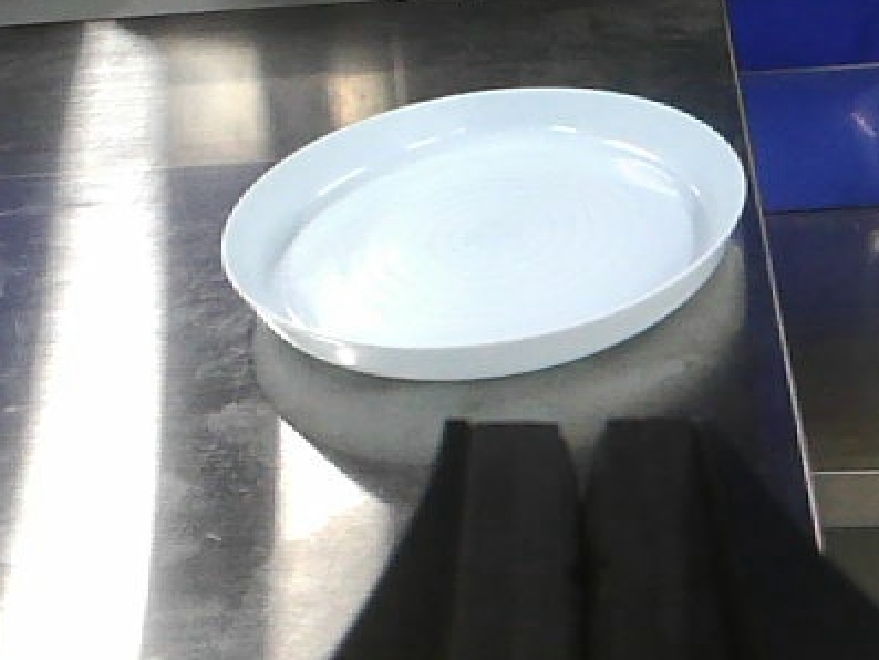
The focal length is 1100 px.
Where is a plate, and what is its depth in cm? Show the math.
Location: (503, 231)
Endpoints: (228, 277), (745, 191)
Size in pixels = sqrt((745 - 228)^2 + (277 - 191)^2) = 524 px
Physical size: about 17.4 cm
Distance from the camera = focal length * physical size / size in pixels = 1100 * 17.4 / 524 = 36.5 cm
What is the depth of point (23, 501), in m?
0.299
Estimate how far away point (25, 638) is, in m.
0.257
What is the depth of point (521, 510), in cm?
9.6
